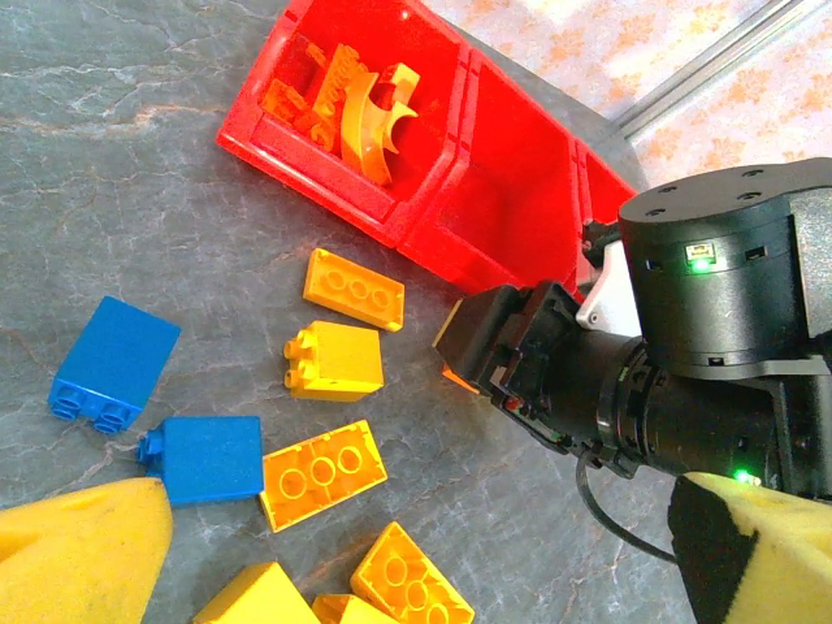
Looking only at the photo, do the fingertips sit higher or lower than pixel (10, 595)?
Higher

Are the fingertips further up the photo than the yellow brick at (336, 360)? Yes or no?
No

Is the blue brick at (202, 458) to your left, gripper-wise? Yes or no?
Yes

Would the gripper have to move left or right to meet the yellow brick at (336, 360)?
Left

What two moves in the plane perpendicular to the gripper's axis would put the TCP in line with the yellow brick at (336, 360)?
Left by 4.0 centimeters and down by 6.1 centimeters

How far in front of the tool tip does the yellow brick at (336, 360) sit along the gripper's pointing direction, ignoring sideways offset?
15.1 centimeters

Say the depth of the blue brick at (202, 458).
19.9 centimeters

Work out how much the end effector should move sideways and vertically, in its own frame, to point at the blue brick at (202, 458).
Left by 8.4 centimeters and down by 6.6 centimeters

